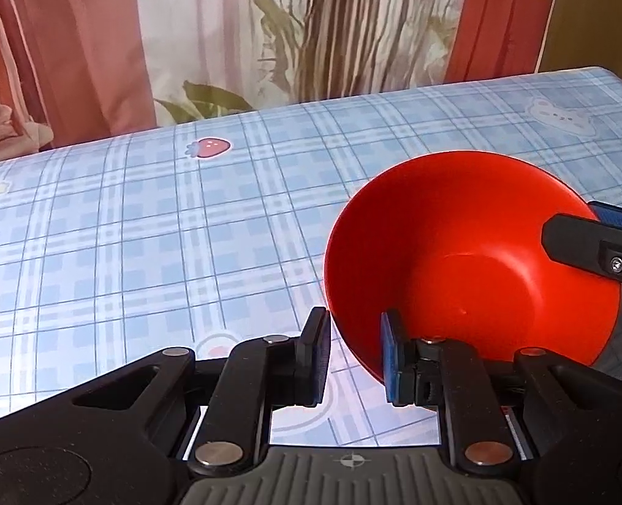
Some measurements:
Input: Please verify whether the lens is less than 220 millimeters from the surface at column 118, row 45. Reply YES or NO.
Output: NO.
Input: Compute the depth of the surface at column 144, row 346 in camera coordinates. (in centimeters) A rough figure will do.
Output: 21 centimeters.
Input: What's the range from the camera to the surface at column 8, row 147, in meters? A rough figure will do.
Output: 0.40 meters.
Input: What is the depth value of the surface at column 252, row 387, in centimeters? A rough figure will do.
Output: 8 centimeters.
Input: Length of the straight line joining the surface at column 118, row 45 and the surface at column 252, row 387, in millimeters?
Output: 378 millimeters.
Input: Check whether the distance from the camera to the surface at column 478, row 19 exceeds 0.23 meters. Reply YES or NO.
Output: YES.
